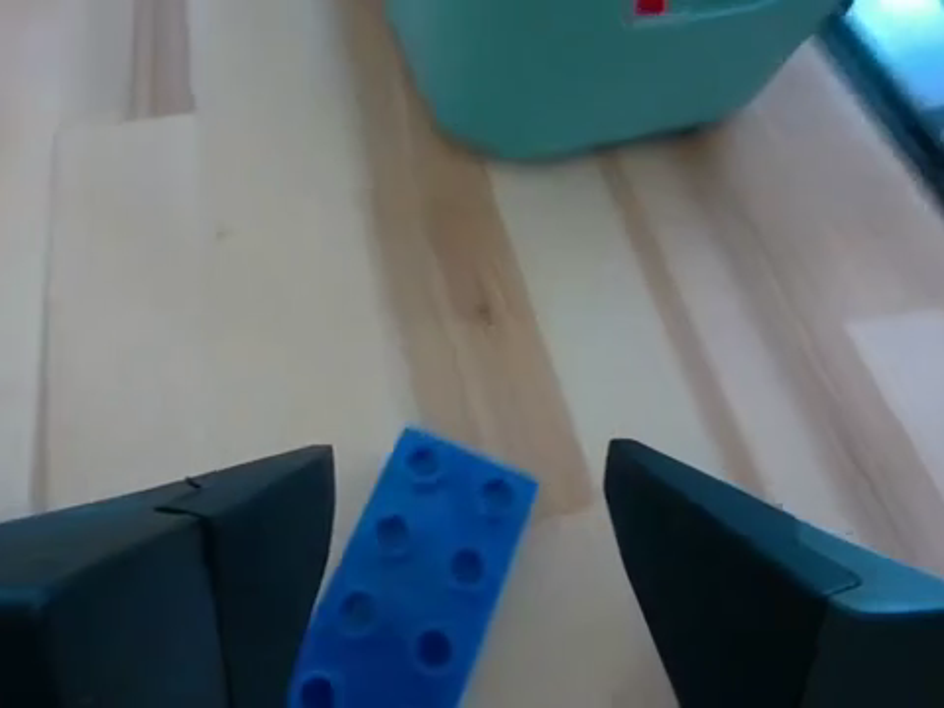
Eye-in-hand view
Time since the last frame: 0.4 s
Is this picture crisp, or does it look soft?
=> Soft and rather blurry.
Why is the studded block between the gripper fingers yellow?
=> The studded block isn't yellow; it's blue.
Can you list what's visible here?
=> Studded block, teal container-like object, two gripper fingers, wooden surface.
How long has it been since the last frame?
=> It has been 0.4 seconds since the last frame.
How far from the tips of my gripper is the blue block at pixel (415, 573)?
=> 33 mm
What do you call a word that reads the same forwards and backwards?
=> A word that reads the same both ways is called a palindrome.
